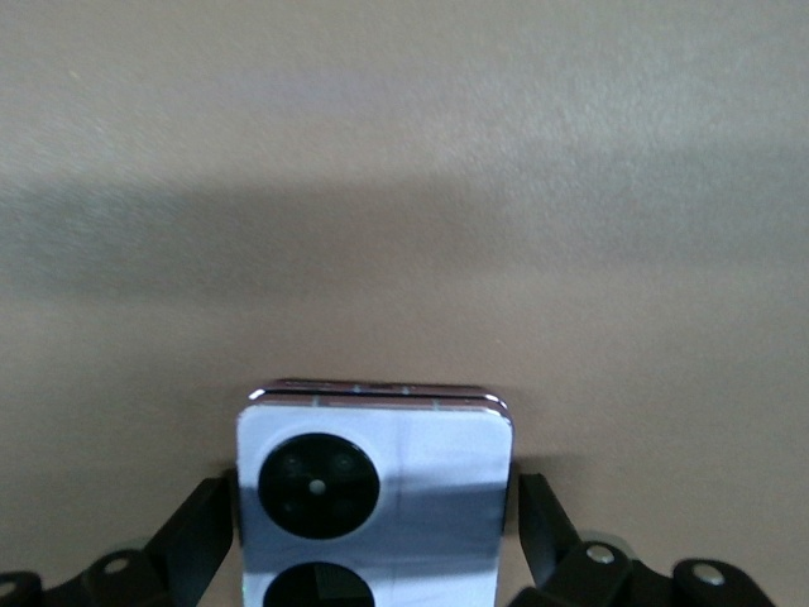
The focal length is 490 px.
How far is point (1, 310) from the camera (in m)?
0.134
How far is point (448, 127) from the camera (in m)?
0.125
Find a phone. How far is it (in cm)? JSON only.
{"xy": [374, 483], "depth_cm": 12.9}
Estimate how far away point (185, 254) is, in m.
0.131
